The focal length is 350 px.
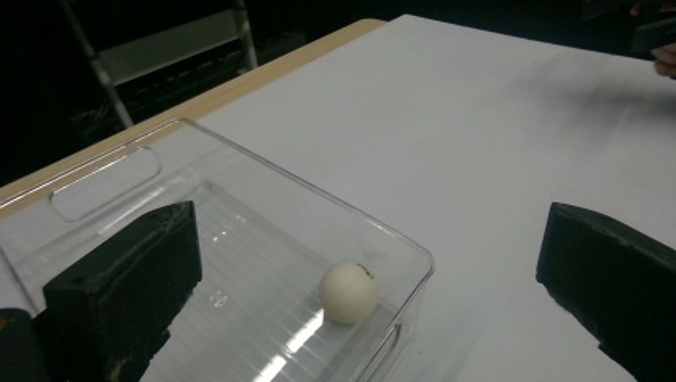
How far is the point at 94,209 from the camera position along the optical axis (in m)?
0.351

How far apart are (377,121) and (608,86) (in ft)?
1.095

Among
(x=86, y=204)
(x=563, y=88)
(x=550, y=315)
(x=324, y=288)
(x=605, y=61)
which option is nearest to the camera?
(x=324, y=288)

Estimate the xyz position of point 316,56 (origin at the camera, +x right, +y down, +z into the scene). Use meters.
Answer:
(-0.040, -0.251, 0.643)

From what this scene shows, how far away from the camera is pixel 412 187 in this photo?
352 mm

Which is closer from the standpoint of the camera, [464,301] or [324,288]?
[324,288]

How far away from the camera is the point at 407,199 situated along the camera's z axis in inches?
13.37

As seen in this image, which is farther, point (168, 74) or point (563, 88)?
point (168, 74)

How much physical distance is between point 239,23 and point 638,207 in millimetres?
2125

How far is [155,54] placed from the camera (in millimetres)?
1753

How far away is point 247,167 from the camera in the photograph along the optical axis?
284 mm

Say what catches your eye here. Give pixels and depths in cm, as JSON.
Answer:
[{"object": "ball", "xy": [348, 292], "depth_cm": 22.0}]

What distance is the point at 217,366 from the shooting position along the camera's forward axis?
0.232 meters

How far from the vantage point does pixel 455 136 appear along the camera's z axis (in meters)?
0.411

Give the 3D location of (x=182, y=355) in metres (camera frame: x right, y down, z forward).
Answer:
(-0.108, 0.114, 0.238)

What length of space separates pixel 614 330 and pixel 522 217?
271 mm

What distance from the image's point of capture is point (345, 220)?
0.227 m

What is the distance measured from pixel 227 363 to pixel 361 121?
313 millimetres
